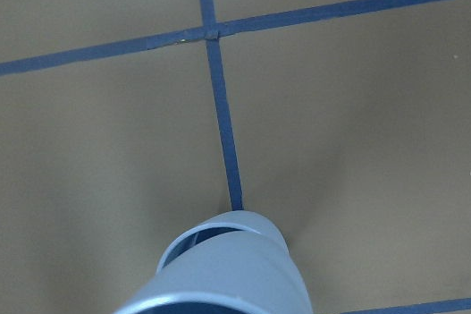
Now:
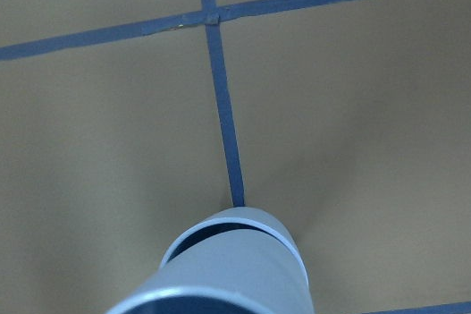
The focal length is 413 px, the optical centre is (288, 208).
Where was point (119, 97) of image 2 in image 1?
[124, 107]
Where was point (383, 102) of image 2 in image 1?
[372, 111]
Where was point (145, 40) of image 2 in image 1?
[149, 54]
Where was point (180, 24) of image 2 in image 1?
[183, 39]
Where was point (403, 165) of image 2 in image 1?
[392, 170]
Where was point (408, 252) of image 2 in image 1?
[398, 253]
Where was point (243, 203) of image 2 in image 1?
[241, 206]
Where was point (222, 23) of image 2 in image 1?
[221, 38]
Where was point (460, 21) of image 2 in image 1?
[443, 35]
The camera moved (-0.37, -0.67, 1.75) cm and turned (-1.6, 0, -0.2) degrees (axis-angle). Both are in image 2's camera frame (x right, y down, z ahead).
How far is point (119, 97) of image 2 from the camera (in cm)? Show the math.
Match in image 1: (124, 107)
Lens distortion: small
Corrected for the turn = (124, 107) rotated by (1.6, 0, 0.2) degrees = (123, 94)
Parallax in x = 123 - 119 = 4 px, too small to triangulate
Depth ≈ 30.2 cm
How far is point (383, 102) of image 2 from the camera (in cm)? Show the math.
Match in image 1: (372, 111)
Lens distortion: small
Corrected for the turn = (372, 111) rotated by (1.6, 0, 0.2) degrees = (373, 99)
Parallax in x = 373 - 383 = -10 px
Pixels from centre = 373 - 288 = 85 px
Depth = (focal length · move right - pixels from centre · move ahead) / parallax = (413 · (-0.37) - 85 · 1.75) / (-10) = (-152.81 - 148.75) / (-10) = -301.56 / (-10) = 30.2 cm
